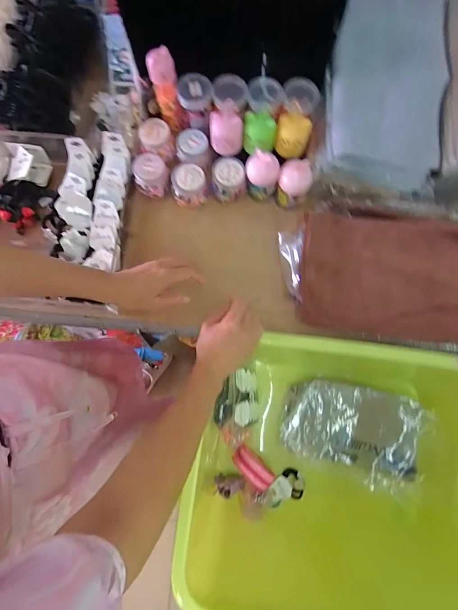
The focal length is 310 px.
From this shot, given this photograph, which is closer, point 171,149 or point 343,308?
point 343,308

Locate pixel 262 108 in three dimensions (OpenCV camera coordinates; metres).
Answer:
(0.054, -0.318, 0.494)

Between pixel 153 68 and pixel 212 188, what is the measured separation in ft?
0.612

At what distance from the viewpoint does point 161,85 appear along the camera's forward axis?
474 mm

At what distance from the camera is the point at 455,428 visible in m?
0.654

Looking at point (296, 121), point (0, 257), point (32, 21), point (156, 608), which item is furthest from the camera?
point (156, 608)

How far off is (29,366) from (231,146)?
1.455ft

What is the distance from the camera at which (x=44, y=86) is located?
0.516m

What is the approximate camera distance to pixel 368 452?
68.0cm

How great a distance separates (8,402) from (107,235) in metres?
0.296

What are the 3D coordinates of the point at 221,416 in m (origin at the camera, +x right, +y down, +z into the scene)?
(-0.014, 0.201, 0.552)

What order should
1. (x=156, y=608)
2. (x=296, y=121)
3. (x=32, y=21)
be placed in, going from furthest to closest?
(x=156, y=608) → (x=32, y=21) → (x=296, y=121)

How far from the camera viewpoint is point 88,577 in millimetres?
192

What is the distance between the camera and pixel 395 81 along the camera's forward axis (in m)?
0.481

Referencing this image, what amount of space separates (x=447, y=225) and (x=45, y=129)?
69.0 cm

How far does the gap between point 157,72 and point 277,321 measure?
1.402 ft

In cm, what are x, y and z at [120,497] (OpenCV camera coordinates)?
(-9.5, 16.8, 26.5)

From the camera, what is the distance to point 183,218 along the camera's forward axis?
21.65 inches

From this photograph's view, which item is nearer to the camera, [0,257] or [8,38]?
[0,257]

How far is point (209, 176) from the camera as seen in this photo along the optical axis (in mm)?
561

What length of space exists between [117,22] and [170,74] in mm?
218

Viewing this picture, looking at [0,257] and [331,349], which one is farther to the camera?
[331,349]

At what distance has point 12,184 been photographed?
53.1 cm
